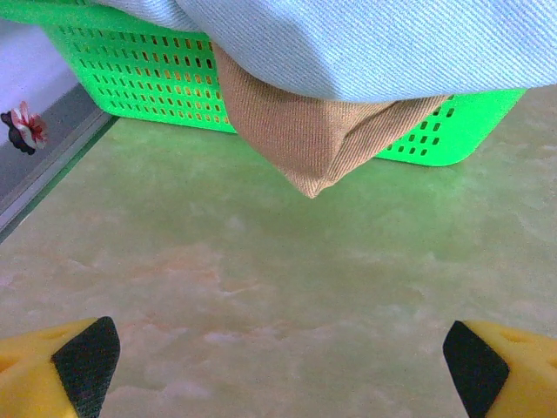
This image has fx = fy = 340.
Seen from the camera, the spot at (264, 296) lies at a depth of eighteen centimetres.
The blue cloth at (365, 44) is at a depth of twelve centimetres.
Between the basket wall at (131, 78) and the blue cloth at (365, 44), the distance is eighteen centimetres.
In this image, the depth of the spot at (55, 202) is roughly twenty-three centimetres.
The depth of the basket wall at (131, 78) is twenty-three centimetres.
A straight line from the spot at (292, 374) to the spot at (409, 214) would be twelve centimetres long.
